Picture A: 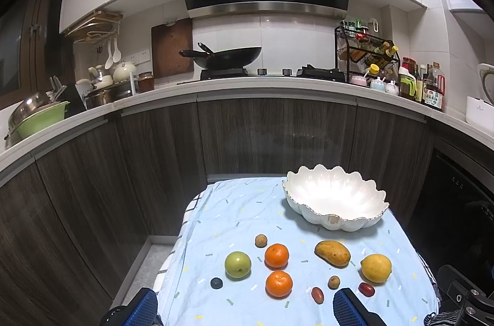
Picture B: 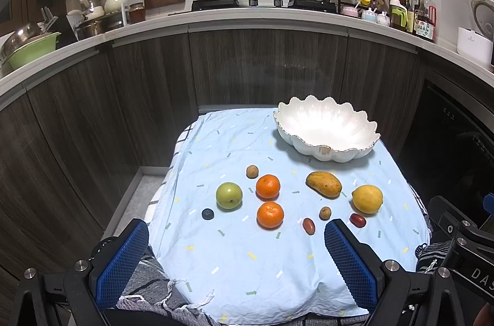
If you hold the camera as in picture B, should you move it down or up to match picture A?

Up

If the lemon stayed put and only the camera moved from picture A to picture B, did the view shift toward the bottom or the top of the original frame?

The bottom

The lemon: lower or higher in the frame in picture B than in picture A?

Higher

